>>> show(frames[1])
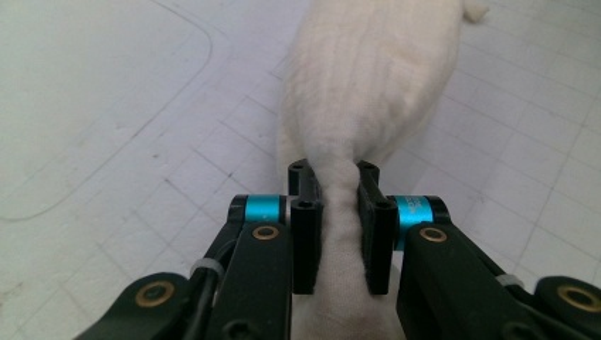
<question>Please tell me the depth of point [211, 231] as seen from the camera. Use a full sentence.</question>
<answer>Relative to the camera, point [211, 231] sits at a depth of 13.3 cm.</answer>
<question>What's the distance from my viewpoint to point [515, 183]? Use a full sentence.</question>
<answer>The scene depth at point [515, 183] is 13.4 cm.</answer>
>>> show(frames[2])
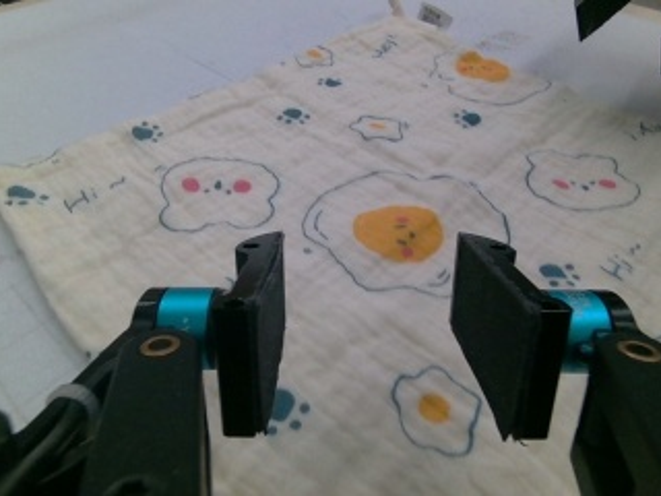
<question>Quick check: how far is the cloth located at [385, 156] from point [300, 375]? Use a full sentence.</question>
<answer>A string stretched from the cloth located at [385, 156] to point [300, 375] would measure 12.9 cm.</answer>
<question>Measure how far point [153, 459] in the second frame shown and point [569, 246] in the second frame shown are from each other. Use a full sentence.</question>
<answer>The vector from point [153, 459] in the second frame shown to point [569, 246] in the second frame shown has a length of 19.2 cm.</answer>
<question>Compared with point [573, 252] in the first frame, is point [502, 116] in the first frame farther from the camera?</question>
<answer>yes</answer>
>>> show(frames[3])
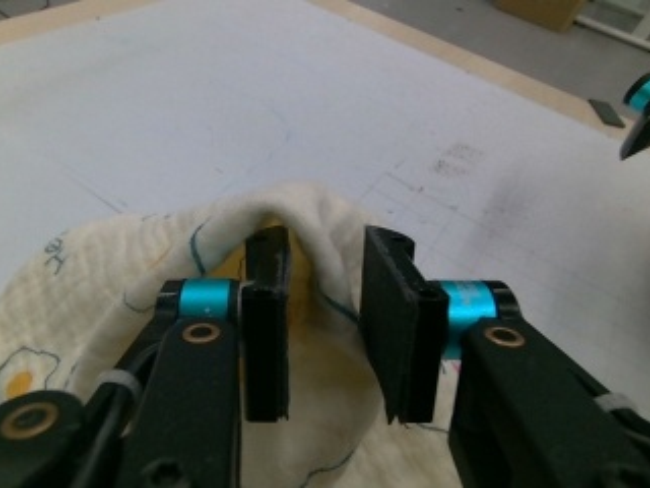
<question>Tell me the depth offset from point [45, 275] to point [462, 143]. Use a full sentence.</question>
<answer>Behind point [45, 275], at a greater camera distance, sits point [462, 143], by 16.7 cm.</answer>
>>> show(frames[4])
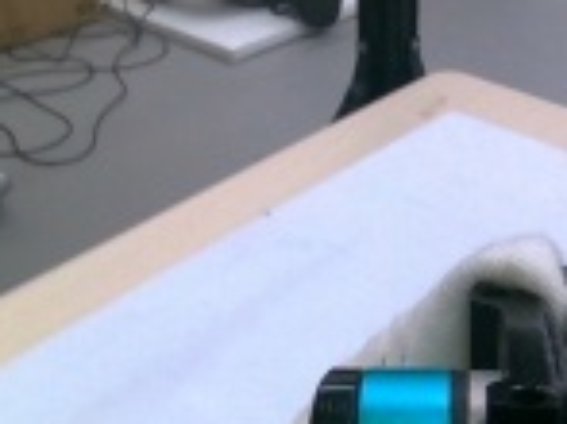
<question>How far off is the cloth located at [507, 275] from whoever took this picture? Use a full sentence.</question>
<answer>Along the camera's viewing axis, the cloth located at [507, 275] is 10.5 cm out.</answer>
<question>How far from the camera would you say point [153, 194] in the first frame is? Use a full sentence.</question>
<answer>Point [153, 194] in the first frame is at a depth of 14.2 cm.</answer>
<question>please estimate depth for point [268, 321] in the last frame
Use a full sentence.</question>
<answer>The image puts point [268, 321] in the last frame at a depth of 45.2 cm.</answer>
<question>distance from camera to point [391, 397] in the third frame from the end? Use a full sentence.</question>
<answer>The camera's distance to point [391, 397] in the third frame from the end comes out to 14.3 cm.</answer>
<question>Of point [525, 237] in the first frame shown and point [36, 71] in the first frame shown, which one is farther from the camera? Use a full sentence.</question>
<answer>Given point [36, 71] in the first frame shown and point [525, 237] in the first frame shown, the farther one from the lens is point [36, 71] in the first frame shown.</answer>
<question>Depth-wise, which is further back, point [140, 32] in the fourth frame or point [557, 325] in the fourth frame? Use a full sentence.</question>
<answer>Between point [140, 32] in the fourth frame and point [557, 325] in the fourth frame, the object deeper in the scene is point [140, 32] in the fourth frame.</answer>
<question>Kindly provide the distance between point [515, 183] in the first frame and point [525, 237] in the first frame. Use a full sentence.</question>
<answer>The Euclidean distance from point [515, 183] in the first frame to point [525, 237] in the first frame measures 2.4 cm.</answer>
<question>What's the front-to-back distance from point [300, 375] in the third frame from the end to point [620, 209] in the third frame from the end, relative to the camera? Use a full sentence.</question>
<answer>Compared with point [300, 375] in the third frame from the end, point [620, 209] in the third frame from the end is farther from the lens by 6.7 cm.</answer>
